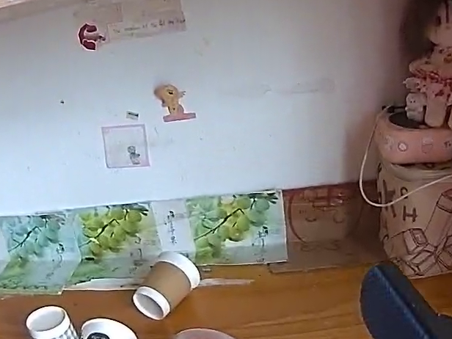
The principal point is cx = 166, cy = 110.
Where in 3D space is the brown paper cup, relative to the camera? Use the camera axes x right, y down, z forward and give the answer in cm.
(-1.2, 19.8, 59.5)
